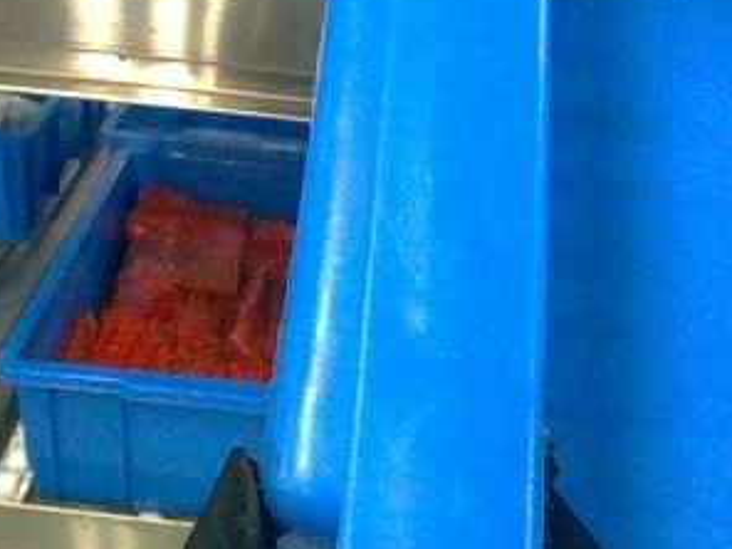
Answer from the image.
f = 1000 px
<question>Please report the distance between the lens and pixel (451, 72). Give it in centimeters. Tell me briefly.</question>
<answer>8.9 cm.</answer>
<question>If I'm looking through this camera, how far away is pixel (149, 189), in centimeters? Tell me briefly.</question>
<answer>124.6 cm from the camera.</answer>
<question>please estimate depth for pixel (723, 238)
Give it in centimeters. Tell me briefly.</question>
<answer>27.0 cm from the camera.</answer>
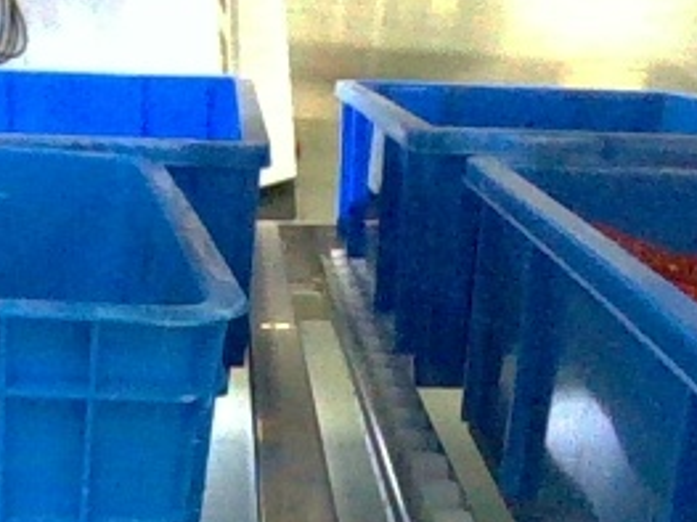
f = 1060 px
<question>Please report the distance between the lens and pixel (422, 176). Give it in centimeters. Tell me briefly.</question>
<answer>73.1 cm.</answer>
<question>If I'm looking through this camera, how far away is pixel (276, 478), in centimeters? Tell me briefly.</question>
<answer>54.7 cm from the camera.</answer>
<question>please estimate depth for pixel (669, 467)
Give it in centimeters. Tell me briefly.</question>
<answer>39.1 cm from the camera.</answer>
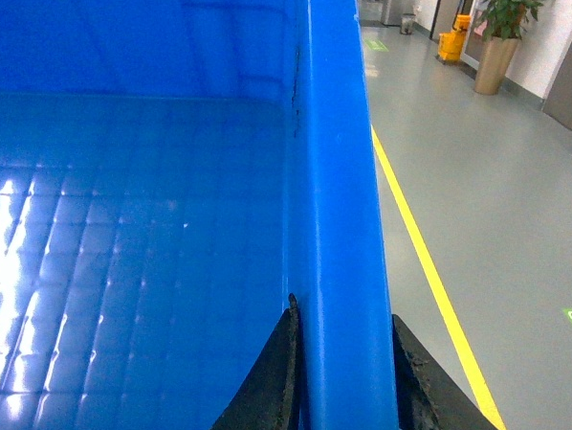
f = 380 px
<question>Please report the distance between the lens and pixel (257, 128). Give it in centimeters. Tell me briefly.</question>
<answer>27.3 cm.</answer>
<question>If I'm looking through this camera, how far away is pixel (346, 215), in centimeters? Tell me briefly.</question>
<answer>8.2 cm from the camera.</answer>
<question>please estimate depth for pixel (160, 195)
Give it in centimeters. Tell me briefly.</question>
<answer>25.3 cm from the camera.</answer>
